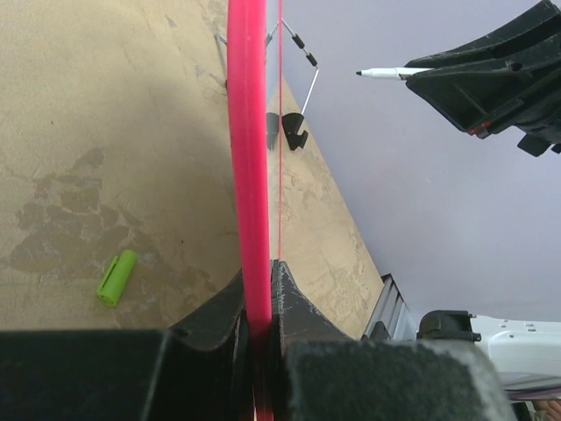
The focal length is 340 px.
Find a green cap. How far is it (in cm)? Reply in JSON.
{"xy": [117, 277], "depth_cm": 23.5}
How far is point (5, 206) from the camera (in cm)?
20.2
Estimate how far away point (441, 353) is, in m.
0.04
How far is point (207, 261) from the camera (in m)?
0.32
